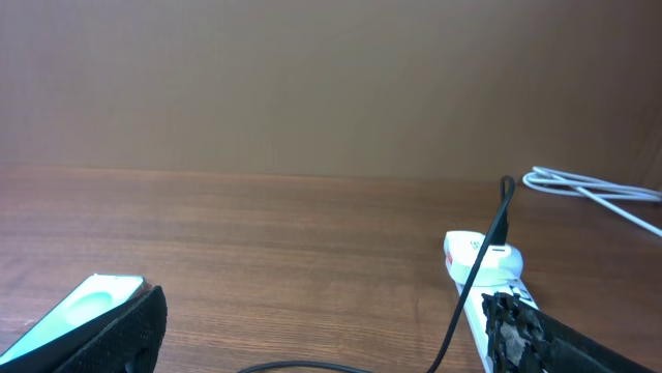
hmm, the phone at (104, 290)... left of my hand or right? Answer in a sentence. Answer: To bring the tool in line with the phone at (104, 290), nudge it left.
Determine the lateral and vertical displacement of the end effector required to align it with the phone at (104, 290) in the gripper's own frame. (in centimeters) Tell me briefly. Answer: It's 23.4 cm to the left and 17.3 cm down.
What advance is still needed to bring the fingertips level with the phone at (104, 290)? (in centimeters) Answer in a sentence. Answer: The approach depth from the fingertips to the phone at (104, 290) is about 19.7 cm.
